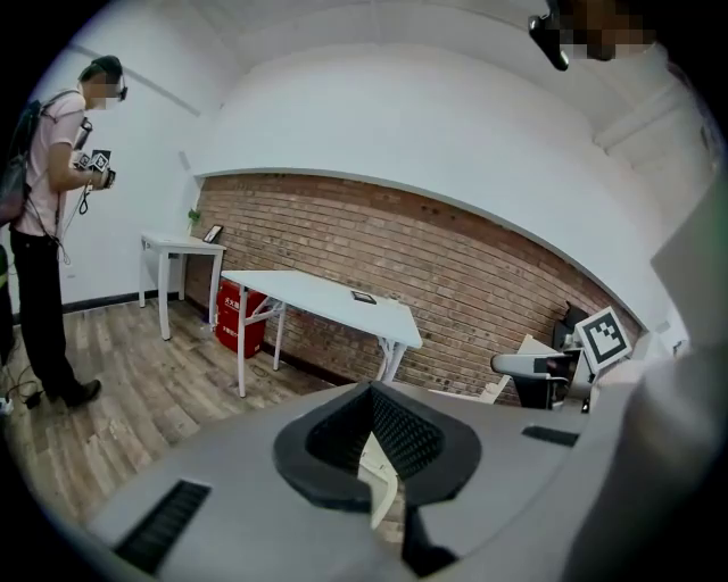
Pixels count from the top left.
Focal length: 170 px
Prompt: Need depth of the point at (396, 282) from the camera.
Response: ~105.5 centimetres

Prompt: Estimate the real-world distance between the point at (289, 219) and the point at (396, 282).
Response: ~88.8 centimetres

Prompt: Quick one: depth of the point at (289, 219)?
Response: ~113.3 centimetres

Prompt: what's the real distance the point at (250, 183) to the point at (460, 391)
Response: ~236.7 centimetres

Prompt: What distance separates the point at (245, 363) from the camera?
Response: ~107.3 centimetres

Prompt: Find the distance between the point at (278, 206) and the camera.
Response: ~113.8 centimetres

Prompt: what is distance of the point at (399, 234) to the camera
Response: ~102.0 centimetres

